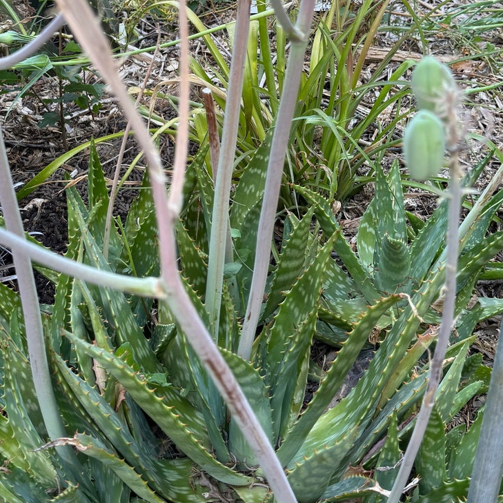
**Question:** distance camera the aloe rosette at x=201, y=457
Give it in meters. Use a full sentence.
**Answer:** Measured from the camera, the aloe rosette at x=201, y=457 is 0.848 m away.

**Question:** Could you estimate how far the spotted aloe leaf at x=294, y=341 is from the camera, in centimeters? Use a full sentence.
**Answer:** The distance between the lens and the spotted aloe leaf at x=294, y=341 is 91.3 cm.

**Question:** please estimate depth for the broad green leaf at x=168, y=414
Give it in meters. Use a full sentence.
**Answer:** In camera coordinates, the broad green leaf at x=168, y=414 has a depth of 0.798 m.

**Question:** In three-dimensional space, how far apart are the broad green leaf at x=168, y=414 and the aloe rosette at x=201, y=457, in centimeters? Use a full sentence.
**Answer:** As the crow flies, the broad green leaf at x=168, y=414 to the aloe rosette at x=201, y=457 is 7.2 cm.

